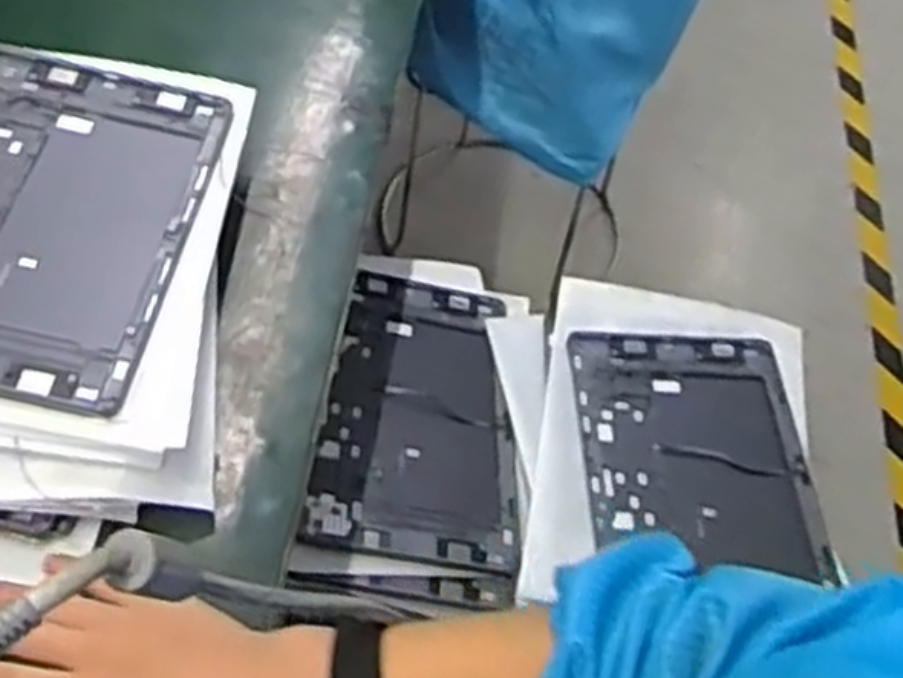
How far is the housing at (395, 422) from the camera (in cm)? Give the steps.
Opposite edges: (408, 278), (408, 561)
True size ~ 21.7 cm
Apparent size = 561 - 278 = 283 px
Focal length ~ 1130 px
Distance = focal length * true size / apparent size = 1130 * 21.7 / 283 = 86.6 cm
